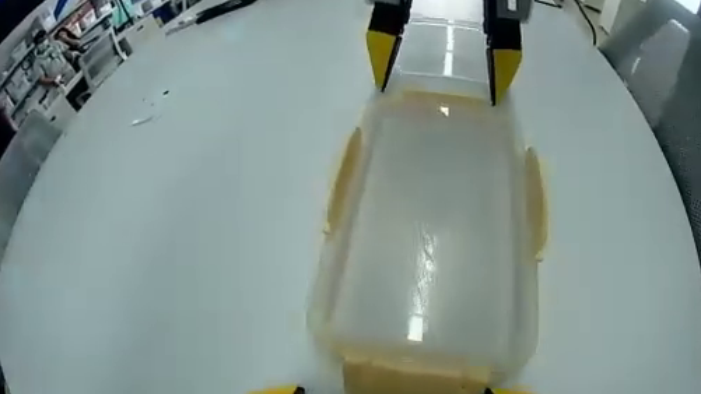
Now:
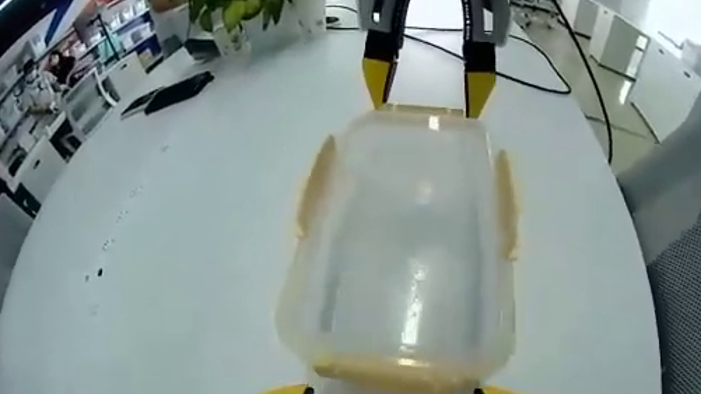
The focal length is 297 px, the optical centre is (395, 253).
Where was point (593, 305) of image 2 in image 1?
[583, 84]
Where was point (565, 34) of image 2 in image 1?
[576, 7]
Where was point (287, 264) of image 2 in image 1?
[356, 46]
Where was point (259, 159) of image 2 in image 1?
[324, 16]
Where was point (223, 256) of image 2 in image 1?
[300, 50]
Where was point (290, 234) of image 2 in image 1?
[357, 36]
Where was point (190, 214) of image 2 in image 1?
[266, 42]
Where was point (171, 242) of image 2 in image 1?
[248, 56]
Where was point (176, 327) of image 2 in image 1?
[252, 86]
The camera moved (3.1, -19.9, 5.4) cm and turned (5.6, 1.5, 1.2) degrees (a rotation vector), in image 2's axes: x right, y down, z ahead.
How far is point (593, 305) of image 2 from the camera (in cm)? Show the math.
Match in image 1: (583, 84)
Lens distortion: too large to triangulate
Estimated depth: about 19.4 cm
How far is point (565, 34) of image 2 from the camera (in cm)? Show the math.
Match in image 1: (576, 7)
Lens distortion: too large to triangulate
Estimated depth: about 276.6 cm
